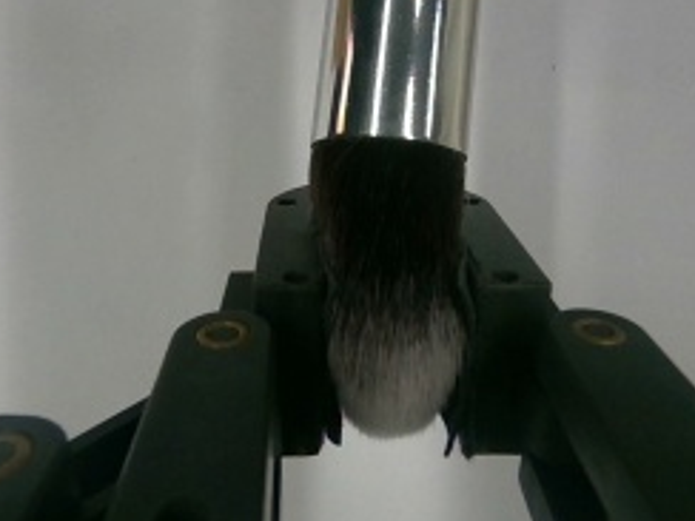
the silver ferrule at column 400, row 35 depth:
8 centimetres
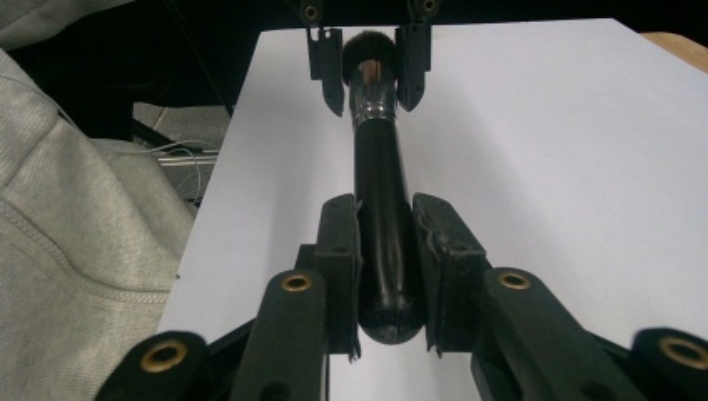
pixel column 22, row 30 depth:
27 centimetres
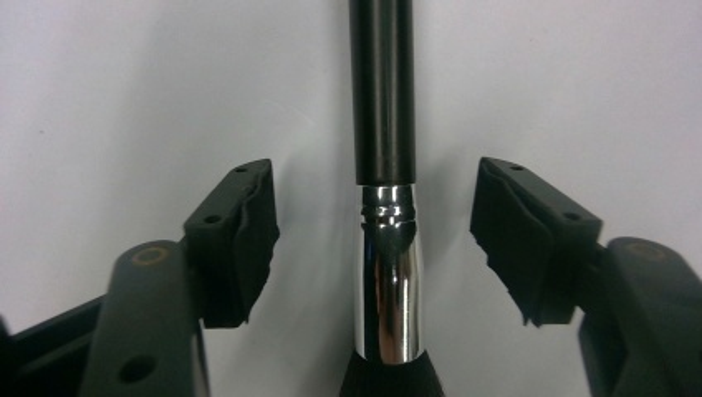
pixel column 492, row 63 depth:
11 centimetres
